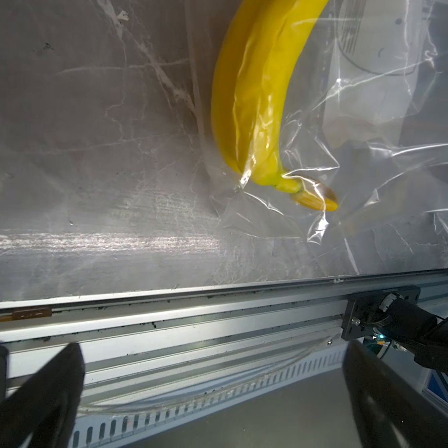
Q: Forward gap along the tool axis between gripper tips and the banana in cm? Leave out the unit.
A: 10.9
Q: Give me the in-plane correction for aiming the gripper at the banana. Use cm. Leave out the unit. Positive means right and down.
A: (3.7, -11.5)
